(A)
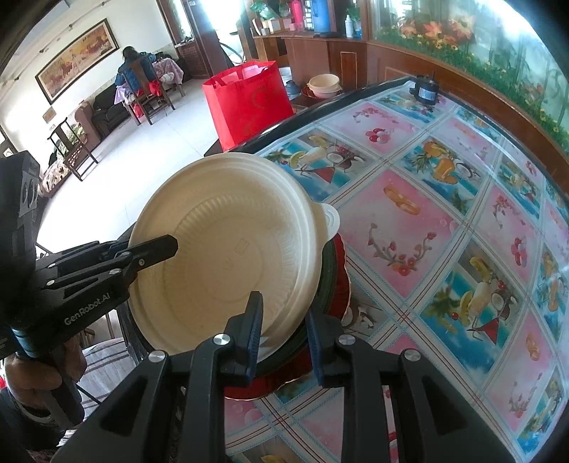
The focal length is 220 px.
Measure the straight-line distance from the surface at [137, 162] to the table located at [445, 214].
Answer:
2.474m
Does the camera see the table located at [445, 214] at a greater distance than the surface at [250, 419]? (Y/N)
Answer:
Y
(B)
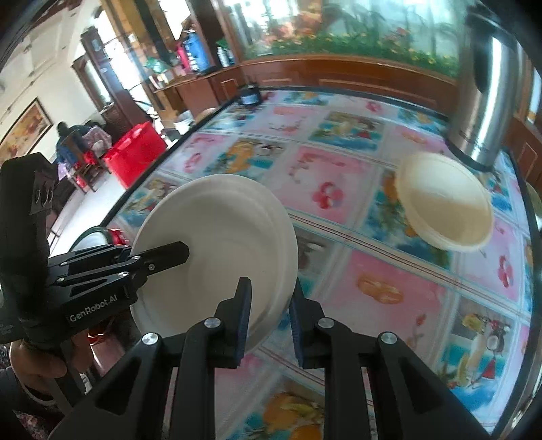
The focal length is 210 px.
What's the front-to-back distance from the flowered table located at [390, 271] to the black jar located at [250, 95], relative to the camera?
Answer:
0.265m
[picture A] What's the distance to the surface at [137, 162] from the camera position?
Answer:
1.816m
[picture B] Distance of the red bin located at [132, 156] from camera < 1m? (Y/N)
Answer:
Y
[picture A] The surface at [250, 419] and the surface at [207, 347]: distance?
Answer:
0.145m
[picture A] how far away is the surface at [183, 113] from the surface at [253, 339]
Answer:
2.925m
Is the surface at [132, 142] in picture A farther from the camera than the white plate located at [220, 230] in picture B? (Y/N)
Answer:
Y
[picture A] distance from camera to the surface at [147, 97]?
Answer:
2.038m
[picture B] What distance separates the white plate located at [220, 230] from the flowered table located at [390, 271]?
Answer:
0.175m
